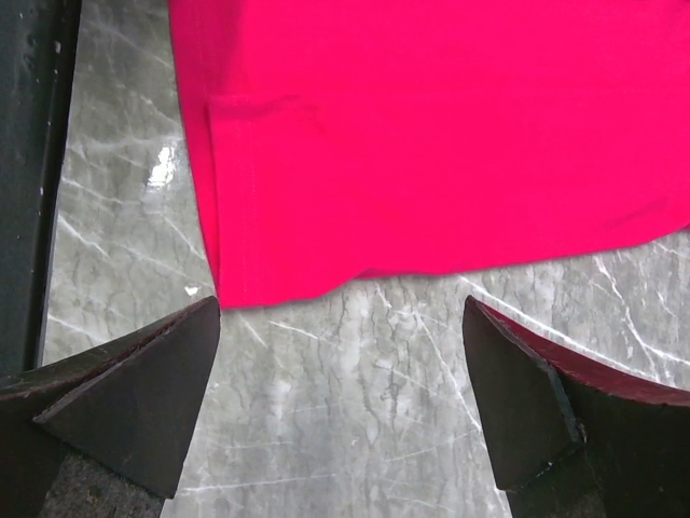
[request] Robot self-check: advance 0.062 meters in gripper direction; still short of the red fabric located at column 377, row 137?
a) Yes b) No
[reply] a
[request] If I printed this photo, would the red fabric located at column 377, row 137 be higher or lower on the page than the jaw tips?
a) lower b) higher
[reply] b
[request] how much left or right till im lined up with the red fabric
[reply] Right 0.020 meters.
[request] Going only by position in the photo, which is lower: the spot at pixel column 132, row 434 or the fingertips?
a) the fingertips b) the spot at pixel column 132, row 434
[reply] b
